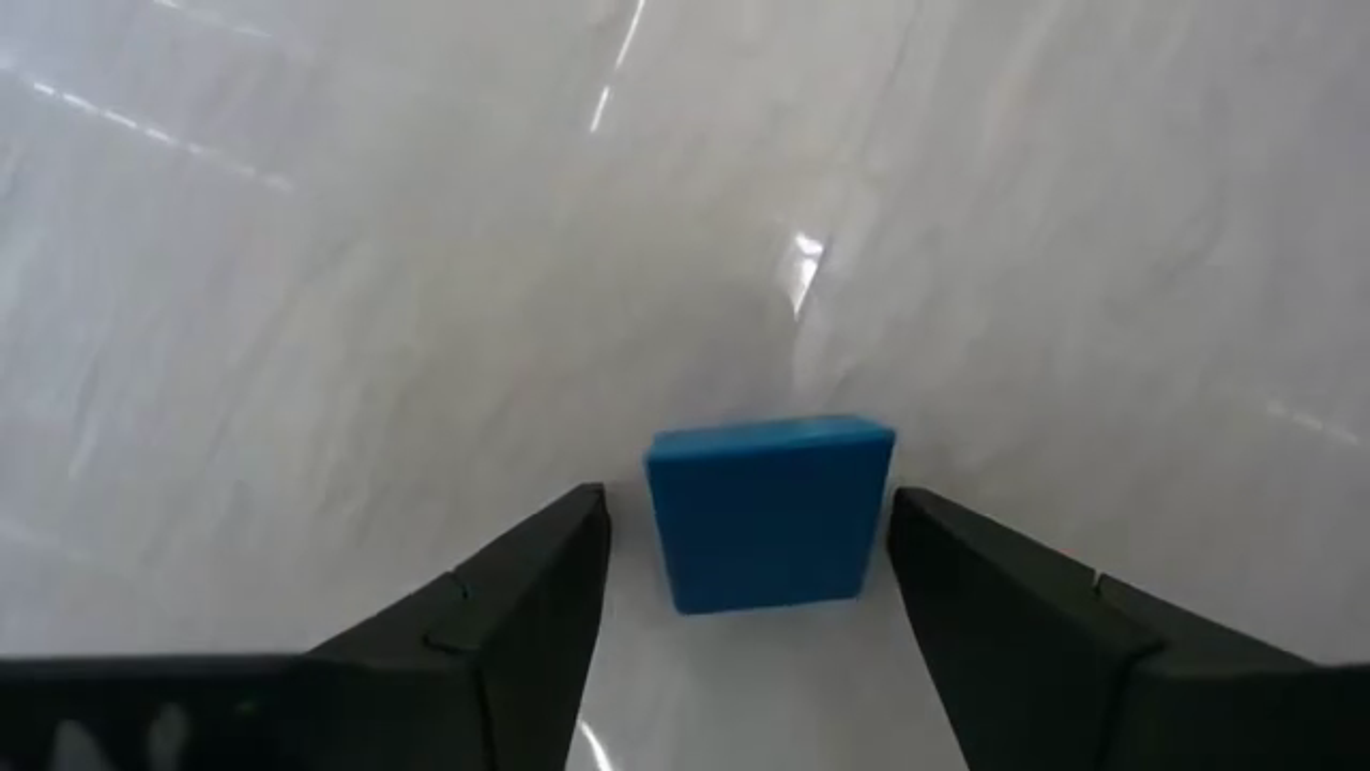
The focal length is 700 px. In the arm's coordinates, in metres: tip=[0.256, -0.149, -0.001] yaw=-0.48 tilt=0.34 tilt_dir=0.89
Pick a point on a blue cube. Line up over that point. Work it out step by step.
Blue cube: at (771, 515)
Going straight down, the gripper lands at: (755, 512)
Error right in the picture ~ -0.002 m
Error up in the picture ~ 0.004 m
Picture right, in the arm's axes = (cos(yaw), sin(yaw)) = (cos(-0.48), sin(-0.48)) = (0.887, -0.462)
Picture up, in the arm's axes = (-sin(yaw), cos(yaw)) = (0.462, 0.887)
Move = error right * picture right + error up * picture up = -0.002 * (0.887, -0.462) + 0.004 * (0.462, 0.887) = (0.000, 0.004) m
Target = tip + move = (0.256, -0.149) + (0.000, 0.004) = (0.256, -0.145) m
Length of the move = sqrt(0.000**2 + 0.004**2) = 0.004 m
Lined up before the move (within 0.02 m)? 0.004 < 0.02, so yes
